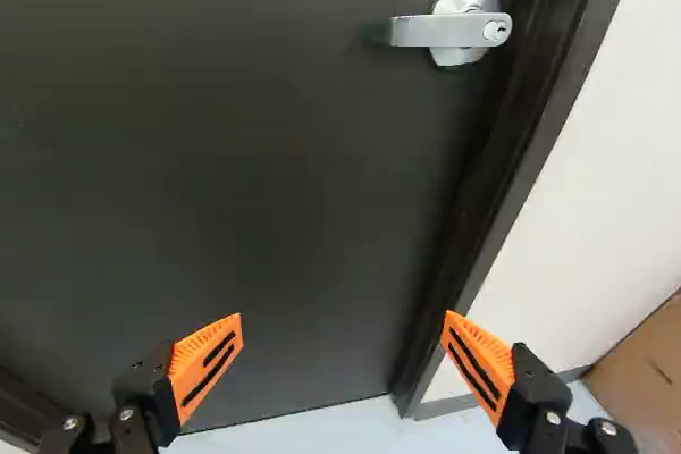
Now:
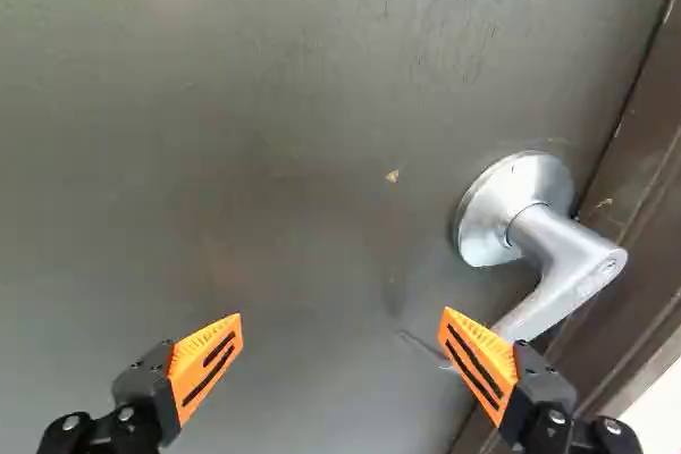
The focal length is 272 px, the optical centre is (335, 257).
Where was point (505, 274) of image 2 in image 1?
[462, 81]
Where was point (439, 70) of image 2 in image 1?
out of view
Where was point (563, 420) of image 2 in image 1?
on the gripper
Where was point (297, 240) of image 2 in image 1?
[332, 30]
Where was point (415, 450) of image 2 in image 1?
[404, 261]
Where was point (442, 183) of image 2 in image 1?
out of view
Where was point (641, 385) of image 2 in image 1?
[543, 143]
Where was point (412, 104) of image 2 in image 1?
out of view
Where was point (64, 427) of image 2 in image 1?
on the gripper
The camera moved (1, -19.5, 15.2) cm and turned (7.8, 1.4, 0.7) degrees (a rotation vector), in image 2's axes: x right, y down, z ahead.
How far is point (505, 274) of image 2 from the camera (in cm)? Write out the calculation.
Match in image 1: (462, 81)
Lens distortion: small
Corrected for the turn = (462, 81) rotated by (-7.8, -1.4, -0.7) degrees = (443, 130)
Shift in y = 130 - 274 = -144 px
Pixels from centre = 130 - 257 = -127 px
Depth = (focal length × move down - pixels from centre × move ahead) / shift = (272 × (-19.5) - (-127) × 15.2) / (-144) = (-5304 - (-1930.4)) / (-144) = -3373.6 / (-144) = 23.4 cm
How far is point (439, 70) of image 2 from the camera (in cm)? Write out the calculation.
Match in image 1: out of view, so can't triangulate
Estimated depth ≈ 13.7 cm
